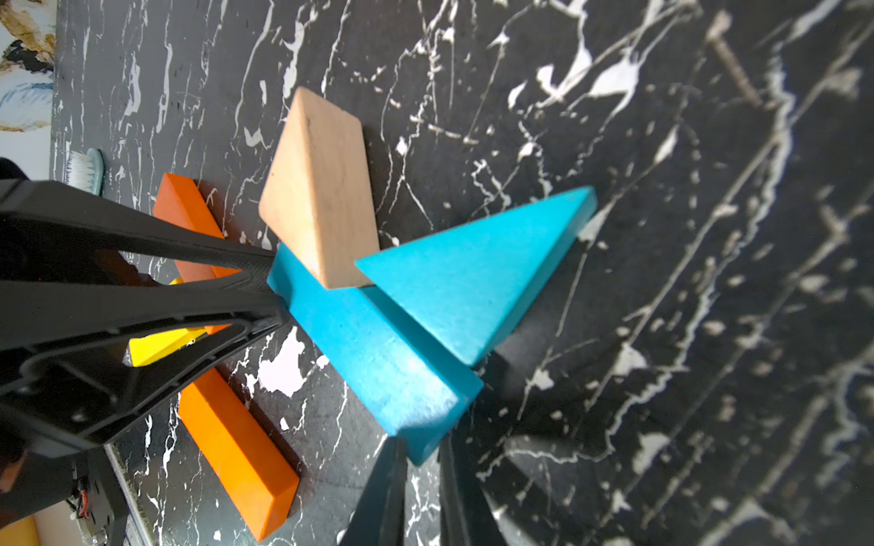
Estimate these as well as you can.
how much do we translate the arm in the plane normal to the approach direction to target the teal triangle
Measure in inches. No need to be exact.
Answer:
right 0 inches and up 2 inches
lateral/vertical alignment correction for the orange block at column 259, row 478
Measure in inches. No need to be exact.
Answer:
left 3 inches and down 2 inches
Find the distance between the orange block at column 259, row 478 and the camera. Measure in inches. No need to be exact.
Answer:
5 inches
